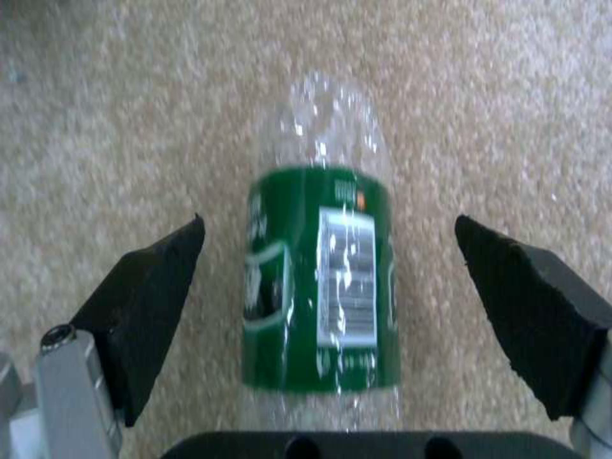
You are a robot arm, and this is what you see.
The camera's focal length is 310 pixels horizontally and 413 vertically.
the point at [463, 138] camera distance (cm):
22.4
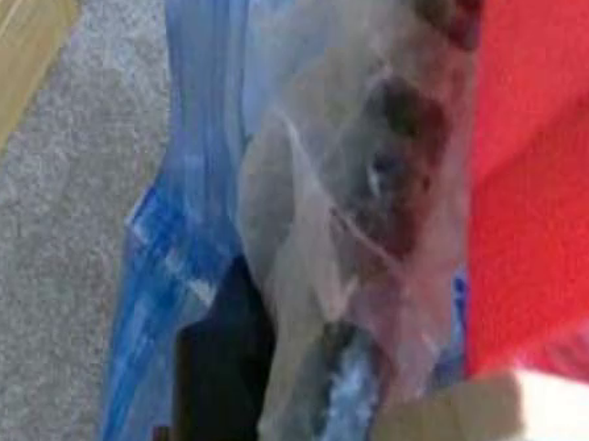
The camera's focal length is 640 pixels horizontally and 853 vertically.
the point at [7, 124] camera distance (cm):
42.5
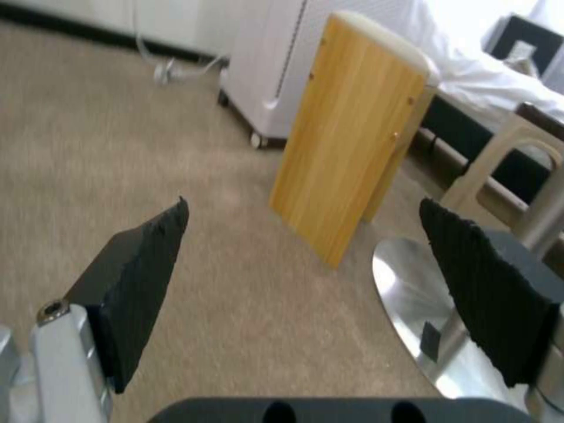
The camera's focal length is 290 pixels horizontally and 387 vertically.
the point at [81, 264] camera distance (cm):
50.7
